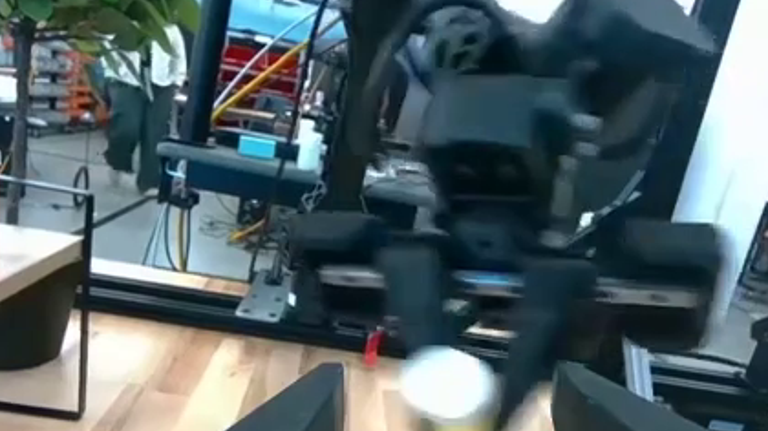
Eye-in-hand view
[request] the wide white cap @ column 447, row 378, width
[reply] About 3.4 cm
[request] Depth of the wide white cap @ column 447, row 378 from the viewer?
[reply] About 20.5 cm
